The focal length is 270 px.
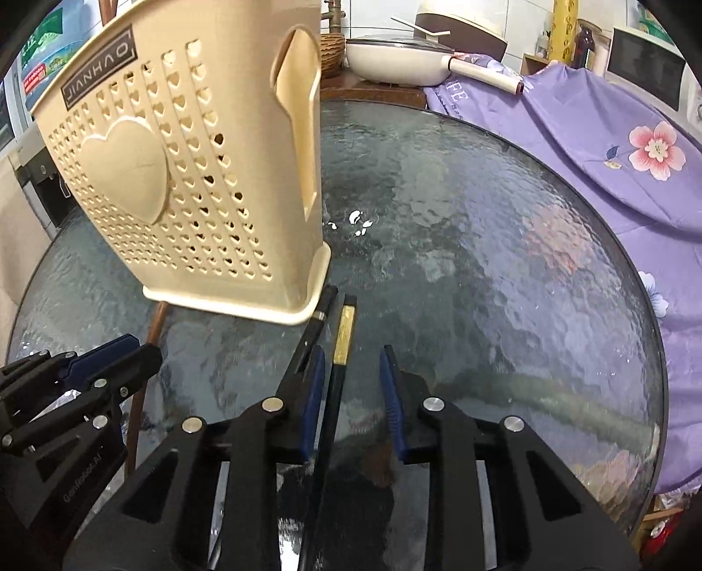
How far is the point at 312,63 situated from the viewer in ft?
0.253

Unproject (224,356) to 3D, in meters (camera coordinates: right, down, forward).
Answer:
(-0.069, 0.040, 0.134)

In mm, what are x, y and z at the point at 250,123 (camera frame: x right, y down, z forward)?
(-27, -43, 60)

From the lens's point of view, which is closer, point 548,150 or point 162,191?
point 162,191

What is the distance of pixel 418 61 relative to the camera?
17.50 inches

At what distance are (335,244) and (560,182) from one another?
12.81 inches

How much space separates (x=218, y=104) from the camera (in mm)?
53

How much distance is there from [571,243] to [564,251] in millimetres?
24

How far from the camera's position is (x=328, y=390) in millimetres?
125

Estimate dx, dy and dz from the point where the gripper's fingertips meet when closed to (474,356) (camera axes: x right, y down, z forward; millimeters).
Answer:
(67, 3, 4)

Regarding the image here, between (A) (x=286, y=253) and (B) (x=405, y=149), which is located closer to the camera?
(A) (x=286, y=253)

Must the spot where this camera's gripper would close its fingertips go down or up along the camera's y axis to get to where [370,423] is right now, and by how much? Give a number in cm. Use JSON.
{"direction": "down", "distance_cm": 2.8}

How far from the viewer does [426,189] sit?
22.9 centimetres

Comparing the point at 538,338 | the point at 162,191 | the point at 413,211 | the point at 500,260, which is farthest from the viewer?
the point at 413,211

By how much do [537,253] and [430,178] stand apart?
0.125 m

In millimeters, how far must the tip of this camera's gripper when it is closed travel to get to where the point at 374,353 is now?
13

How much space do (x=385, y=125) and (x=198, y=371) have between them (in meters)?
0.372

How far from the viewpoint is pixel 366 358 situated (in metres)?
0.135

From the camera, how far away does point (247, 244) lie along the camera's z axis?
10.1 cm

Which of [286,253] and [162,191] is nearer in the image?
[162,191]

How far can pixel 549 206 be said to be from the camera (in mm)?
225

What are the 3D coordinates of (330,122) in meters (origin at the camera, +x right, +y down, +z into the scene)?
(-0.030, -0.240, 0.349)

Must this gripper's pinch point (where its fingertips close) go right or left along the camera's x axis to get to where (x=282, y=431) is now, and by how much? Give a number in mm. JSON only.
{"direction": "left", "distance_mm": 20}

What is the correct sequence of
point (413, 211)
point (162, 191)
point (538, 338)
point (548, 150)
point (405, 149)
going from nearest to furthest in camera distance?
point (162, 191)
point (538, 338)
point (413, 211)
point (405, 149)
point (548, 150)

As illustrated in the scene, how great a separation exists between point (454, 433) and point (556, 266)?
18.7 centimetres

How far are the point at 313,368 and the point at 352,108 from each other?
0.449m

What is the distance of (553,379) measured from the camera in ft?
0.393
